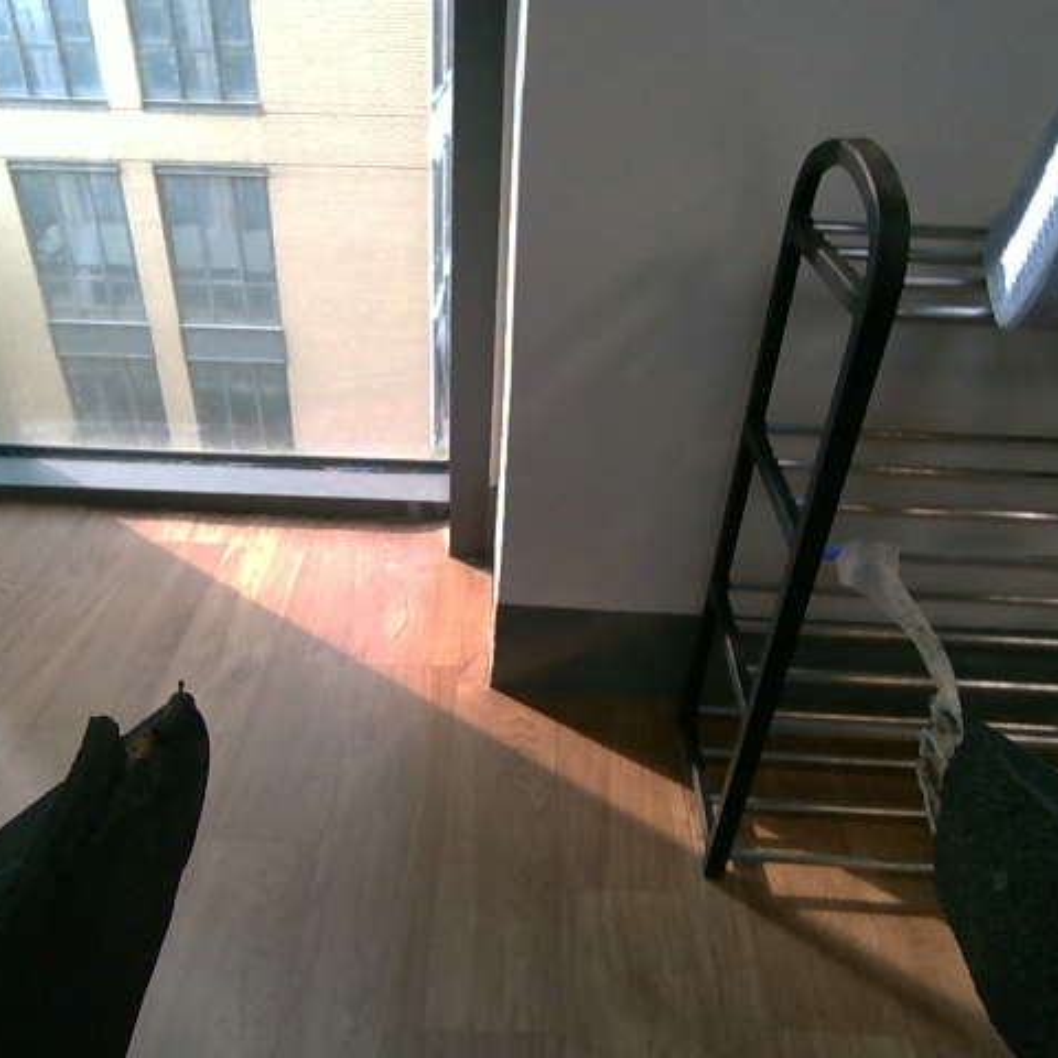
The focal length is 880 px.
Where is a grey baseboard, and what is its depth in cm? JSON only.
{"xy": [549, 649], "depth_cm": 78.9}
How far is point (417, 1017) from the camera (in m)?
0.588
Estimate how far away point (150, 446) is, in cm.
119.4
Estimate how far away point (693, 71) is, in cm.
51.5
